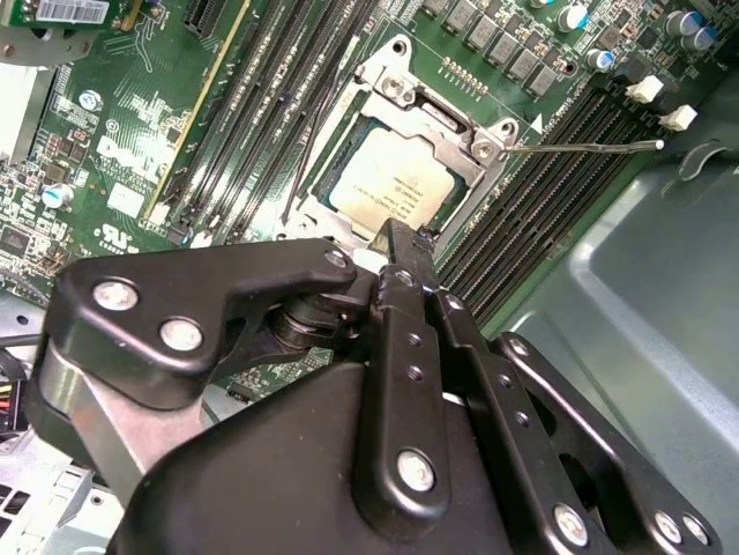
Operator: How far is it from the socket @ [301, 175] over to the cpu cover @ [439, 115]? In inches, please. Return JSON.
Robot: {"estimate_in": 2.4}
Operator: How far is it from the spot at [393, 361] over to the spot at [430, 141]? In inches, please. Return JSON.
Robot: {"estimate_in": 5.0}
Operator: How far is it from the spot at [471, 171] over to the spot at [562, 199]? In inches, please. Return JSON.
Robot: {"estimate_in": 1.8}
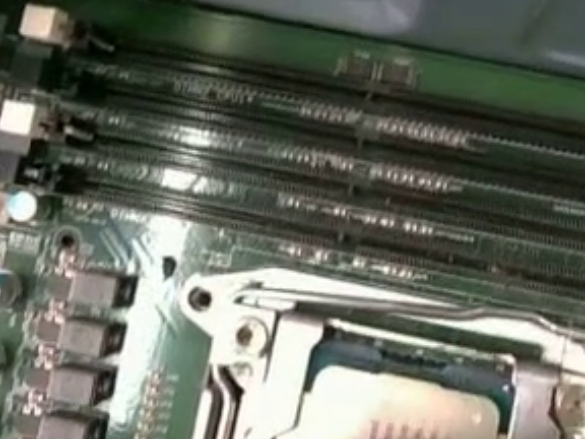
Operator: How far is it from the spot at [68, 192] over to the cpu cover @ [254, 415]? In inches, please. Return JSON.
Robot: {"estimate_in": 2.5}
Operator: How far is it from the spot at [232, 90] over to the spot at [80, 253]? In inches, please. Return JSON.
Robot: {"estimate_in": 1.9}
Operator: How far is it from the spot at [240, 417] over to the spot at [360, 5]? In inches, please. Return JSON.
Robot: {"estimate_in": 3.5}
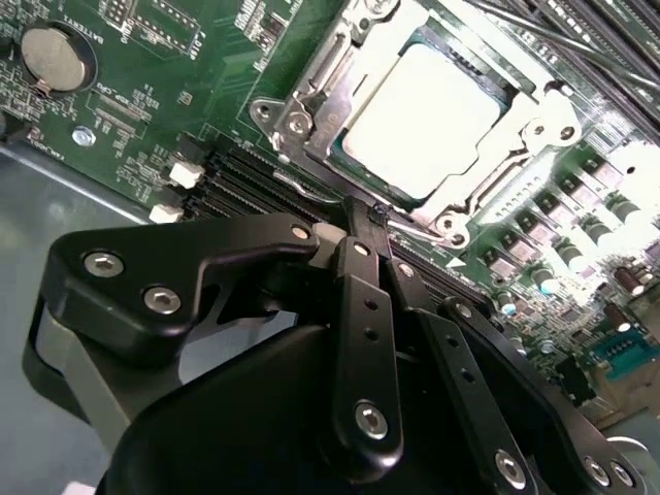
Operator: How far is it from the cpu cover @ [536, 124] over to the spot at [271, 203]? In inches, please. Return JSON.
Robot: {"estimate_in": 3.9}
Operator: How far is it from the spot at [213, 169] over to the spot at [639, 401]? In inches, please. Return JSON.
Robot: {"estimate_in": 8.5}
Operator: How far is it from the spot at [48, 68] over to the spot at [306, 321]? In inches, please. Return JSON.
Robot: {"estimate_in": 4.8}
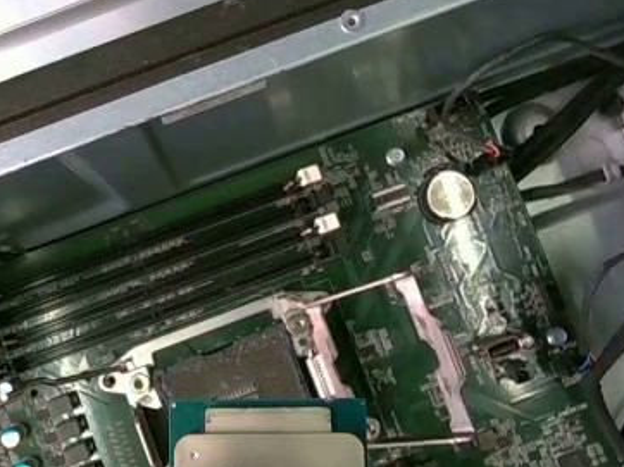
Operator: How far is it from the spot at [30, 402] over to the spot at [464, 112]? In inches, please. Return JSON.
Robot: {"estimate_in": 8.7}
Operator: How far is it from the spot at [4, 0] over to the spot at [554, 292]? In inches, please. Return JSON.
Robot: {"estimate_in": 10.8}
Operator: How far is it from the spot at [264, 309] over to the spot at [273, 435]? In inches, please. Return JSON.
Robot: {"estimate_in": 5.4}
